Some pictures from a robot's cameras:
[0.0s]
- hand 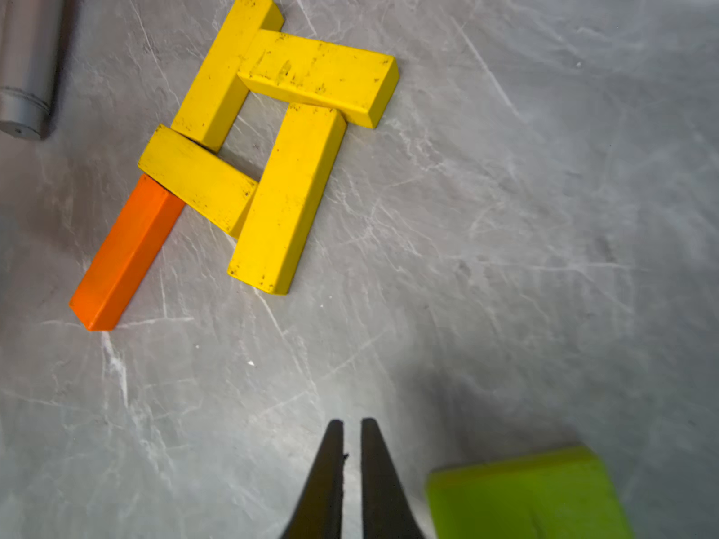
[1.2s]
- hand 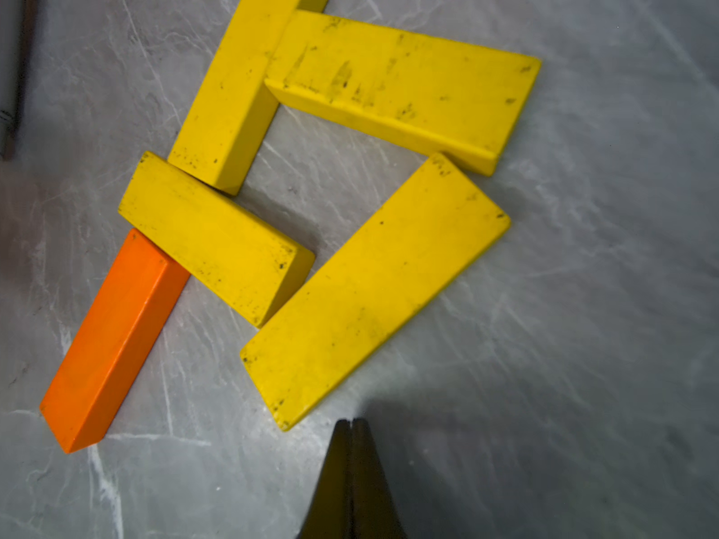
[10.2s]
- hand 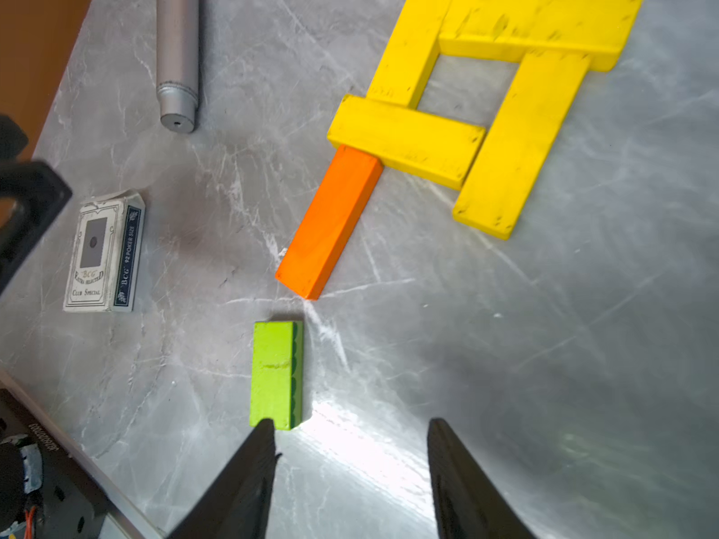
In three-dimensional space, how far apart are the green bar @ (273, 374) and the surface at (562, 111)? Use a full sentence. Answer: Taking depth into account, the green bar @ (273, 374) and the surface at (562, 111) are 20.3 centimeters apart.
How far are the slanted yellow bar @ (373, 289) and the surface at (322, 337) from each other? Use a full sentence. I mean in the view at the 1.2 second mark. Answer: From the slanted yellow bar @ (373, 289) to the surface at (322, 337) it is 2.1 centimeters.
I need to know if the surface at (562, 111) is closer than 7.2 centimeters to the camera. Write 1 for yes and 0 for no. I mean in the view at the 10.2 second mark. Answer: 0
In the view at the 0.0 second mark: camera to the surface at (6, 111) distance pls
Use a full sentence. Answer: The surface at (6, 111) lies at roughly 22.6 centimeters from the camera.
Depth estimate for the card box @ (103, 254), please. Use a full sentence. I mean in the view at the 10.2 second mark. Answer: Along the camera's viewing axis, the card box @ (103, 254) is 25.0 centimeters out.
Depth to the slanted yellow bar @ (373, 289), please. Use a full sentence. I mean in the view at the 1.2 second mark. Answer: The range from the camera to the slanted yellow bar @ (373, 289) is 9.3 centimeters.
